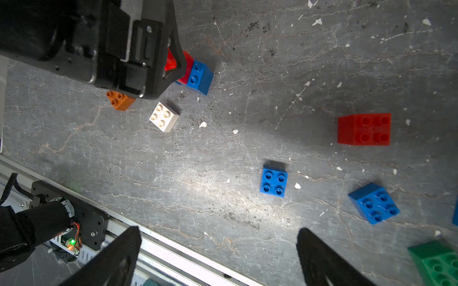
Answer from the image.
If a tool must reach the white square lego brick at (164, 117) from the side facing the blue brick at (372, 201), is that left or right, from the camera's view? right
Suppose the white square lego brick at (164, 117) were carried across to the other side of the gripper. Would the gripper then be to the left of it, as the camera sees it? yes
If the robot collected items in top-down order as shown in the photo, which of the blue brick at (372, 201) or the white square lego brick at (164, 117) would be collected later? the blue brick
